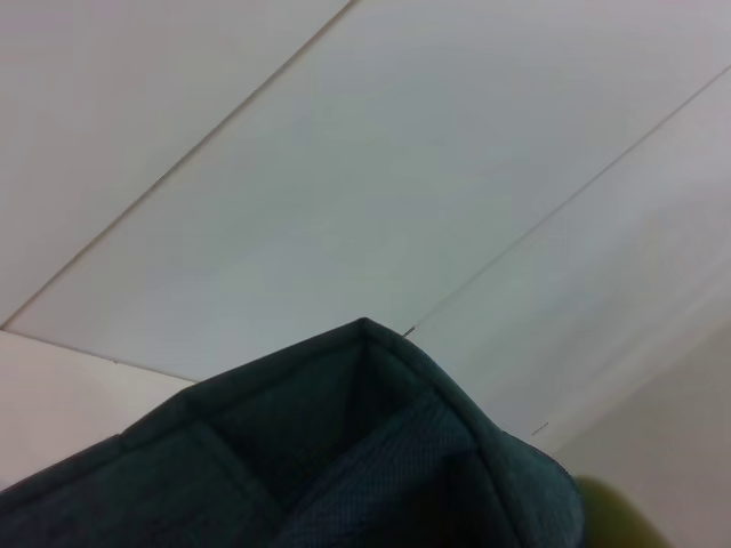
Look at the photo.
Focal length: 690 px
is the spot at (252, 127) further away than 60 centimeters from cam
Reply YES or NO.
NO
